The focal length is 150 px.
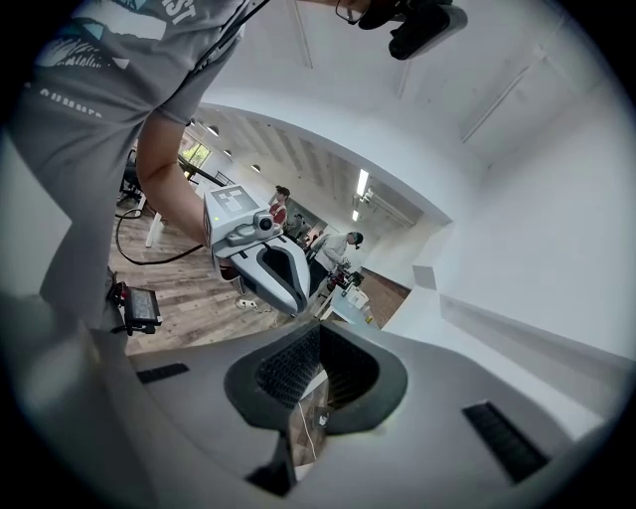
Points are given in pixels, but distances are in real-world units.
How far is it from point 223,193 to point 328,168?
530.4 cm

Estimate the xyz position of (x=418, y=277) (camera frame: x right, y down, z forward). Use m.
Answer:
(0.979, 0.272, 1.310)

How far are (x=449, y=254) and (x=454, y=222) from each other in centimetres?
31.3

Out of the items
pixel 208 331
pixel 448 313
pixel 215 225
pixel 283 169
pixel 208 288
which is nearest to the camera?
pixel 215 225

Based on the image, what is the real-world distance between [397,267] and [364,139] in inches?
80.31

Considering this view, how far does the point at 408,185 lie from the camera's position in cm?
114.3

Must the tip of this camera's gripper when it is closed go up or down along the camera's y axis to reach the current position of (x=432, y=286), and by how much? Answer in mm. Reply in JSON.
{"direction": "down", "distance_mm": 253}

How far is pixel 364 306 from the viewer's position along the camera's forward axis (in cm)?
208.7

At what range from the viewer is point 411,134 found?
3.754ft

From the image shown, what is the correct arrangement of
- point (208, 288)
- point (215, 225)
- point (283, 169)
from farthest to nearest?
point (283, 169) > point (208, 288) > point (215, 225)

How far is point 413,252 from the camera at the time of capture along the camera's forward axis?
85.67 inches

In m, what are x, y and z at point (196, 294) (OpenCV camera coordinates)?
(-1.293, 0.469, 1.292)

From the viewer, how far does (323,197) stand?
19.432 ft

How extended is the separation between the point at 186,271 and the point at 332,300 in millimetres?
1797

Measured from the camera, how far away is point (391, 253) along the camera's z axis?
3392 millimetres

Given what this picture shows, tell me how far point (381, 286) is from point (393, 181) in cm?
223.5

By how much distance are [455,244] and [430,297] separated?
498 mm

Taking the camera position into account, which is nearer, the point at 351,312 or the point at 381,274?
the point at 351,312

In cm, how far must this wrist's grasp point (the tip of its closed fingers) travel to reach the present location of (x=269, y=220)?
14.3

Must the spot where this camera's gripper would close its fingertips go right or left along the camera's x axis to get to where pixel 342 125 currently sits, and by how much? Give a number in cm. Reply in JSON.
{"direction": "right", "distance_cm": 24.3}

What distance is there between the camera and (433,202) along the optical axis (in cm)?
110.0

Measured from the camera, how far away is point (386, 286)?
8.755ft

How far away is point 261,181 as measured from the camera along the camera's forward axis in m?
6.01

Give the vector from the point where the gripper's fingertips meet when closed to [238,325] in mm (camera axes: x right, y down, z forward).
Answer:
(-838, 743, 1276)

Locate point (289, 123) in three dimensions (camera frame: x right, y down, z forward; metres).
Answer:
(-0.329, -1.411, 1.373)

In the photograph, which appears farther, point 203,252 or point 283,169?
point 283,169
